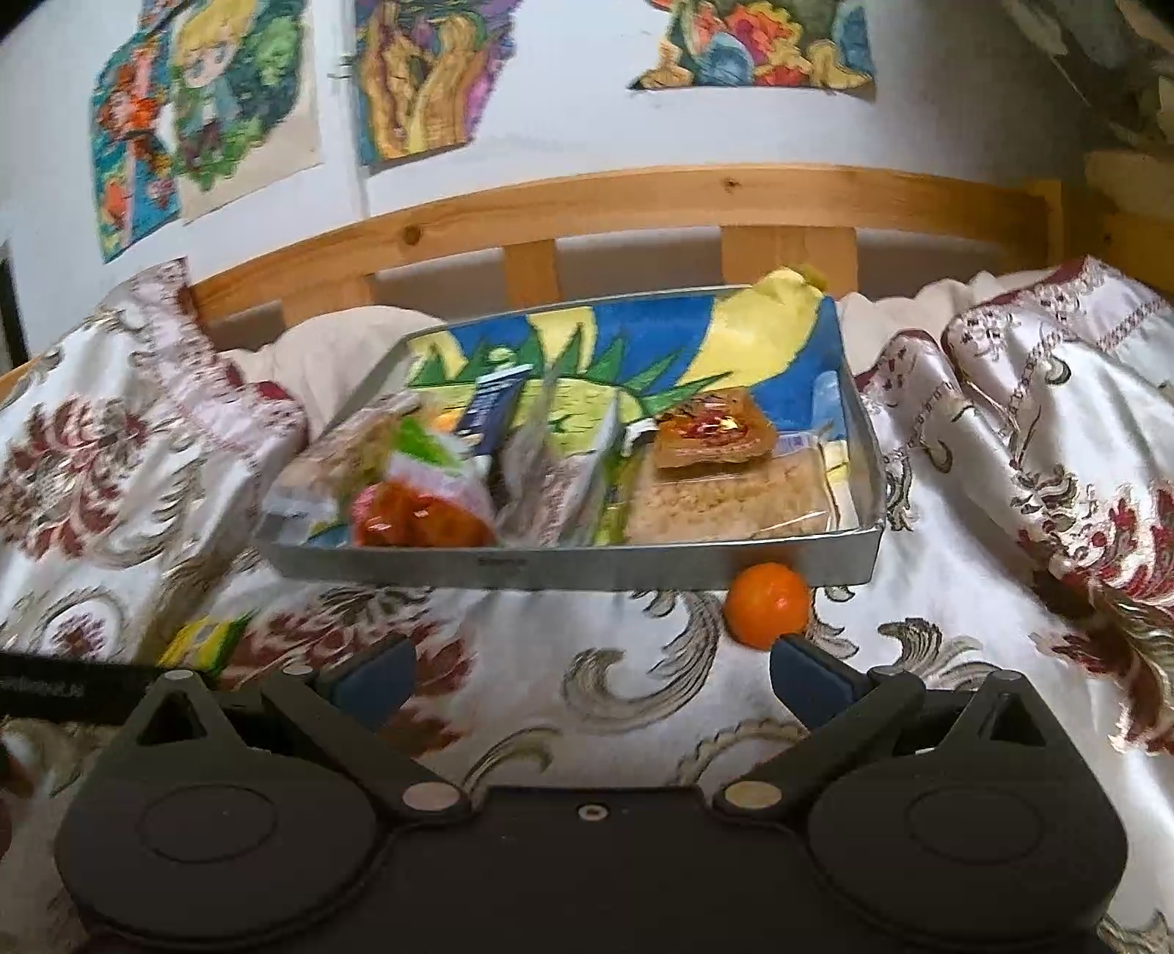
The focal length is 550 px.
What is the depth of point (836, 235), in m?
0.385
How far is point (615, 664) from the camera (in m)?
0.212
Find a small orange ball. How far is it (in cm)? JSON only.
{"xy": [768, 601], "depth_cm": 19.9}
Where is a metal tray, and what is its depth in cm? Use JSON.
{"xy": [837, 558], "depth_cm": 20.7}
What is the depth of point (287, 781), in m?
0.052
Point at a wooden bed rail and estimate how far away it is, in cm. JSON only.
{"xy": [776, 213], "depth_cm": 38.5}
